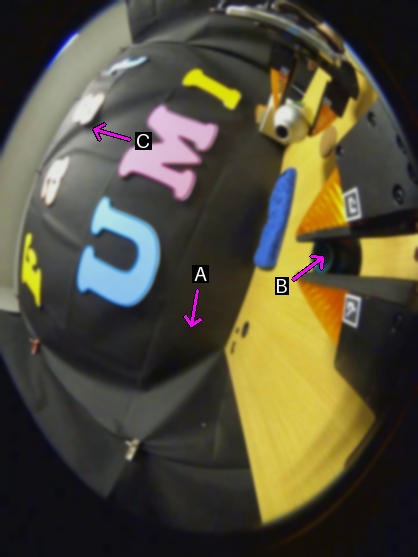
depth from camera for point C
49.3cm
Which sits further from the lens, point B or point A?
point A
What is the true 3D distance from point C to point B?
104.4cm
